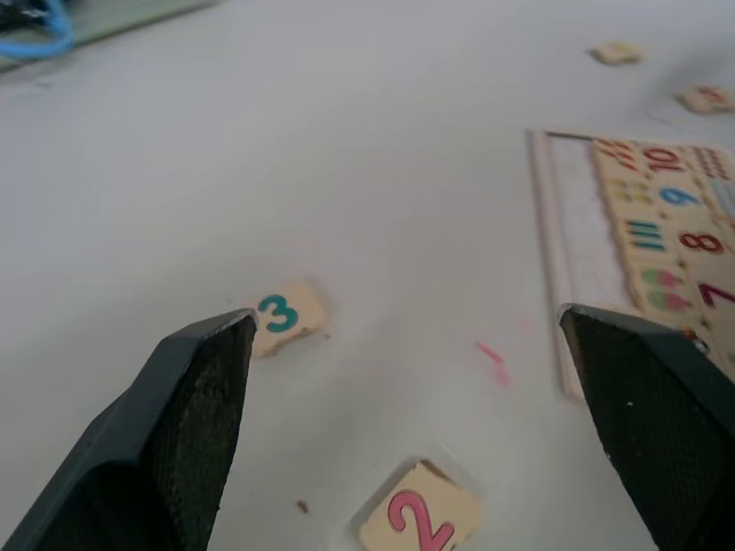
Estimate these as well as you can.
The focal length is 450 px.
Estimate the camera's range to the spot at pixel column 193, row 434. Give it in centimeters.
6.9
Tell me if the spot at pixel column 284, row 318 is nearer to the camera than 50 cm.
yes
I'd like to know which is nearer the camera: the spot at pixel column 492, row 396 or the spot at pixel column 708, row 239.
spot at pixel column 492, row 396
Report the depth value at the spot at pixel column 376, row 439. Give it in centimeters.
16.9
